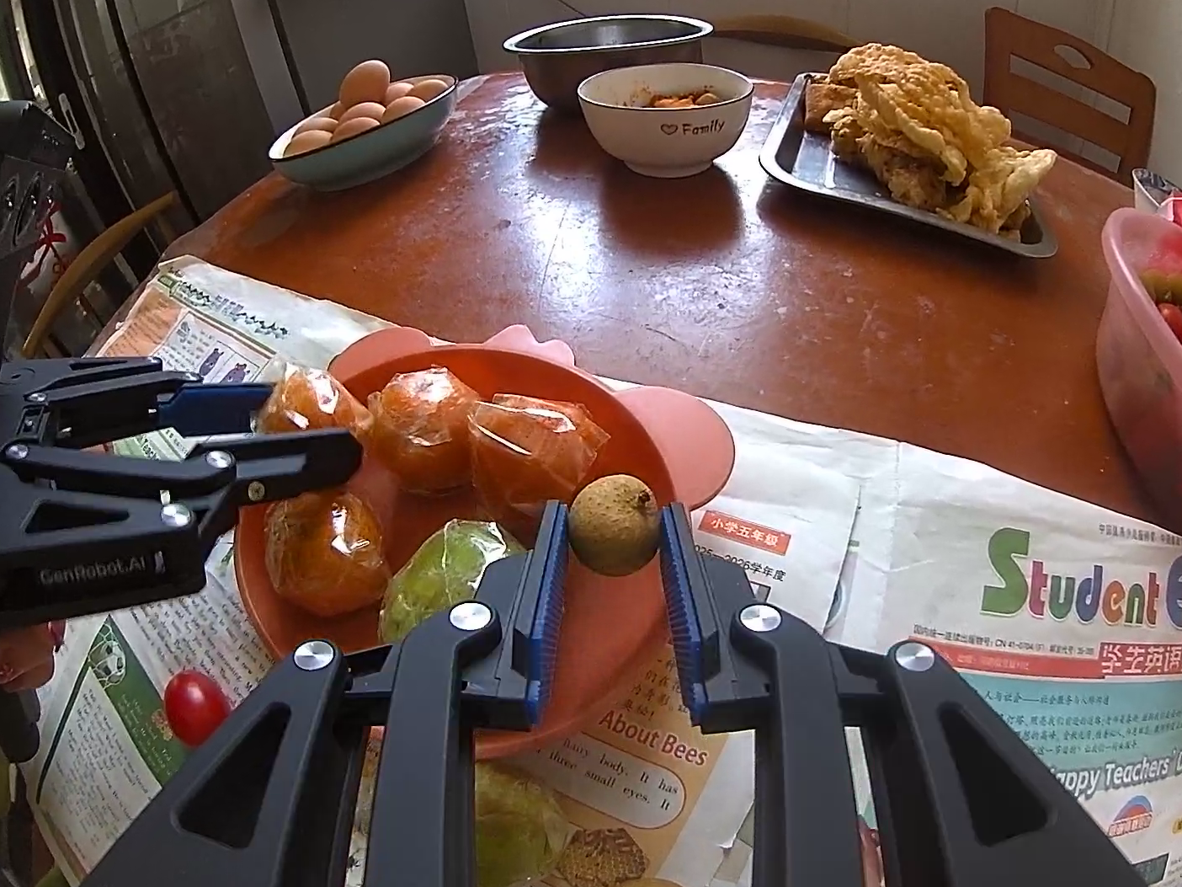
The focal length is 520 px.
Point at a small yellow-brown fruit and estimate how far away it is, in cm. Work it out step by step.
Pixel: (616, 515)
Edge pixels: (613, 475), (613, 575)
Span in the image = 575 - 475 = 100 px
Actual span: about 2.4 cm
Depth = focal length * actual span / span in the image = 520 * 2.4 / 100 = 12.5 cm
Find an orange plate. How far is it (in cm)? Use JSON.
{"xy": [668, 439], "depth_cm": 15.6}
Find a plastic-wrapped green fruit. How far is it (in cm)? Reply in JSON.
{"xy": [443, 572], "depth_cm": 11.7}
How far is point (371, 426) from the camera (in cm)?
15.7
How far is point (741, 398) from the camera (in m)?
0.20
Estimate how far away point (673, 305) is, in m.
0.24
